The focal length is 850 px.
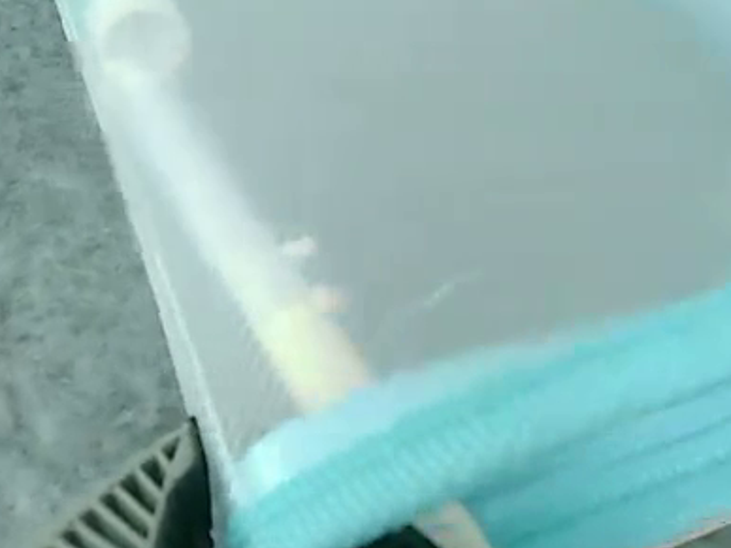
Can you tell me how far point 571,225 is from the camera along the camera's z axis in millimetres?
187

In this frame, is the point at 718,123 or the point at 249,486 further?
the point at 718,123

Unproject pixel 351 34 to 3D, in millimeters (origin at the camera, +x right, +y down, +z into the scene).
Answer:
(-4, -56, 206)

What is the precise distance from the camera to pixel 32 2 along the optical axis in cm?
21.2

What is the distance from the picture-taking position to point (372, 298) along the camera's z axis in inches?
6.68

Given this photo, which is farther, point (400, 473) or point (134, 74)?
point (134, 74)

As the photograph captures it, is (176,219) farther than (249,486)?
Yes

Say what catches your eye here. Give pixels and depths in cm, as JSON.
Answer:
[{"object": "pale stick", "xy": [249, 268], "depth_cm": 16.9}]

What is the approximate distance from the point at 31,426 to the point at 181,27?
98mm

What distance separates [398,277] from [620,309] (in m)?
0.045

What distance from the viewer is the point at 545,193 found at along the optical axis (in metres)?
0.191

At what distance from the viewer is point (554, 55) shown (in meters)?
0.212

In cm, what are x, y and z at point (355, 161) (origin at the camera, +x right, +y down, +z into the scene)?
(-0.2, -2.4, 18.8)

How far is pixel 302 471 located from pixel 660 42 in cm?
15.9

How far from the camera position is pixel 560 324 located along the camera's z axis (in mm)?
174

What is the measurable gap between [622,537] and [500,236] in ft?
0.218

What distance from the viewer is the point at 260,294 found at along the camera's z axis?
0.166 m

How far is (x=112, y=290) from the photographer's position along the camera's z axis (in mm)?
182
